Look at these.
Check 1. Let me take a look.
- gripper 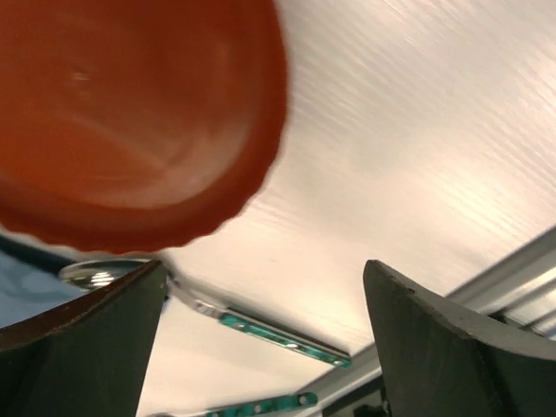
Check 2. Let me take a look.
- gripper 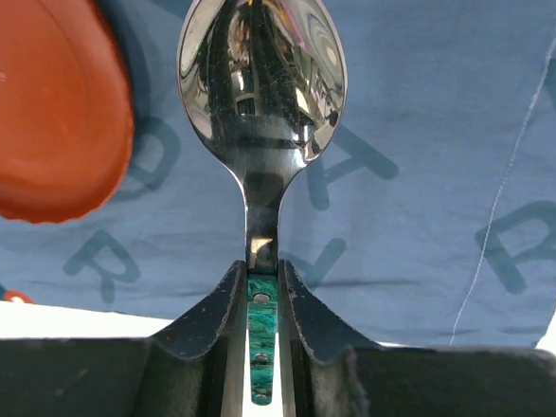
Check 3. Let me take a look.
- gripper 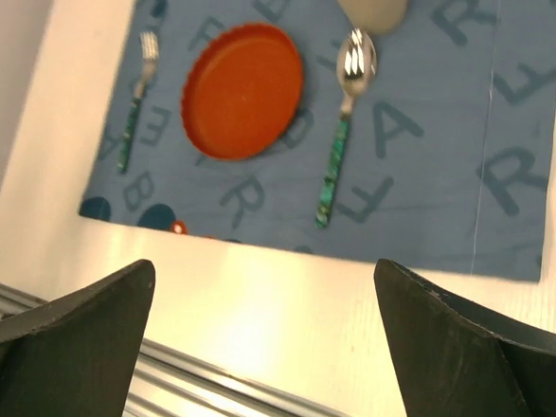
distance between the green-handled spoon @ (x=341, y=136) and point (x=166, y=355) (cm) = 33.3
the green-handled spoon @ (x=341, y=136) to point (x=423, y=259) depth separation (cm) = 5.6
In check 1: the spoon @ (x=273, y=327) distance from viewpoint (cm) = 25.4
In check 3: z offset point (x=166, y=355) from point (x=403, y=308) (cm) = 32.8
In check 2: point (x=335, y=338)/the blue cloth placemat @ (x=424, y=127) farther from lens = blue cloth placemat @ (x=424, y=127)
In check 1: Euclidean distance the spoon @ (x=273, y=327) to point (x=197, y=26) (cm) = 19.2
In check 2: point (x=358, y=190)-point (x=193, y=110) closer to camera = point (x=193, y=110)
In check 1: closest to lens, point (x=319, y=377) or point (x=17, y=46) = point (x=17, y=46)
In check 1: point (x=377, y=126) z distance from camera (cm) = 16.3
